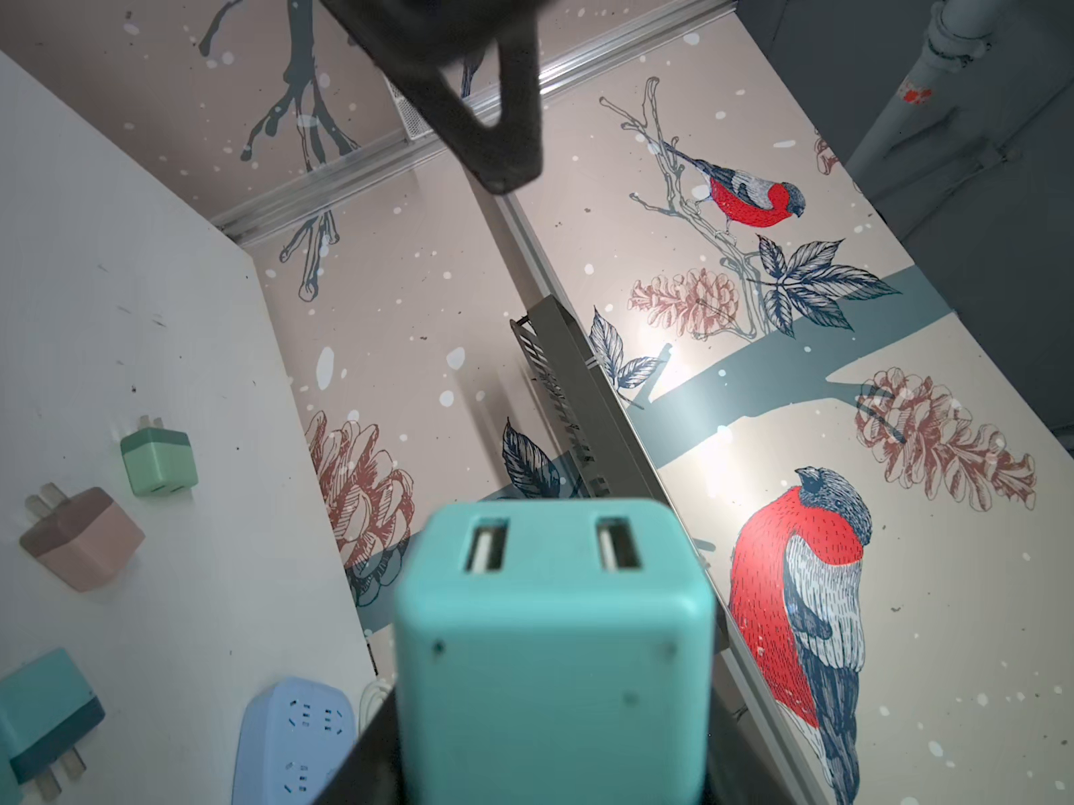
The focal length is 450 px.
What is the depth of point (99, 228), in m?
0.440
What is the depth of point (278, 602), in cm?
45.4
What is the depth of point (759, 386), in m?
0.669
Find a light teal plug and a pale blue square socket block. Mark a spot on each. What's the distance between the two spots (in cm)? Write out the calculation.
Light teal plug: at (154, 448), depth ≈ 35.9 cm
Pale blue square socket block: at (610, 644), depth ≈ 5.3 cm
Offset in the image plane ≈ 32.4 cm
Depth offset = 35.9 - 5.3 = 30.6 cm
Distance = √(offset in the image plane² + depth offset²) = √(32.4² + 30.6²) = 44.6 cm
